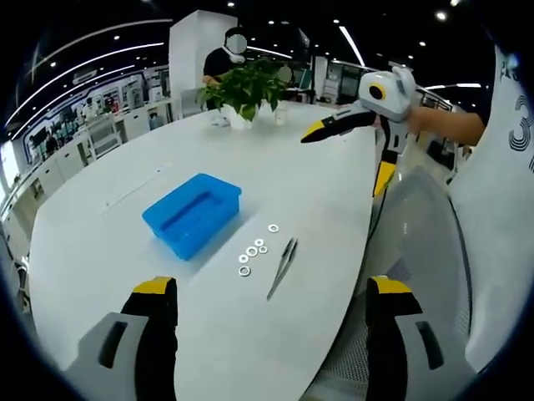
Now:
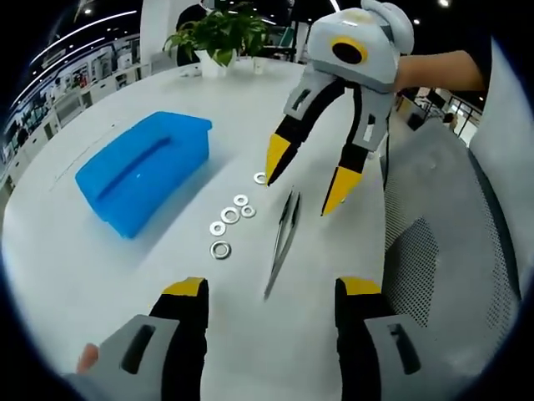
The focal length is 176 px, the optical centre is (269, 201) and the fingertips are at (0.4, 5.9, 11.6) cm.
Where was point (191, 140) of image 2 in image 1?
[227, 201]
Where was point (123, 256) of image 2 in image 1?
[179, 271]
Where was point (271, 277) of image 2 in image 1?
[272, 287]
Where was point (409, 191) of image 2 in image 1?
[394, 232]
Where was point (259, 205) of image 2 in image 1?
[271, 246]
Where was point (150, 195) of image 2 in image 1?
[202, 235]
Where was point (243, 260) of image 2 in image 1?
[257, 277]
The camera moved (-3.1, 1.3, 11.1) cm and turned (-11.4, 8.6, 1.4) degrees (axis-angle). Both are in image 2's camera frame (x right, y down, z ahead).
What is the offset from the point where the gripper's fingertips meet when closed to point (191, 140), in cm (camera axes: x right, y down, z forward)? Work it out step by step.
In image 1: (227, 201)
Lens distortion: too large to triangulate
Depth by eye ≈ 17.5 cm
Right of the camera ≈ -8.7 cm
Down from the camera ≈ -6.8 cm
Offset = (right, down, depth) - fingertips = (-8.7, -6.8, 17.5) - (0.4, 5.9, 11.6) = (-9.1, -12.7, 5.9) cm
Is that point where the fingertips would close? no
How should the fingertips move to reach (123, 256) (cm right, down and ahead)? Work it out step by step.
In image 1: (179, 271)
Lens distortion: too large to triangulate
Depth by eye ≈ 12.3 cm
Right of the camera ≈ -14.6 cm
Down from the camera ≈ 5.5 cm
Offset = (right, down, depth) - fingertips = (-14.6, 5.5, 12.3) - (0.4, 5.9, 11.6) = (-15.0, -0.4, 0.7) cm
Is that point where the fingertips would close? no
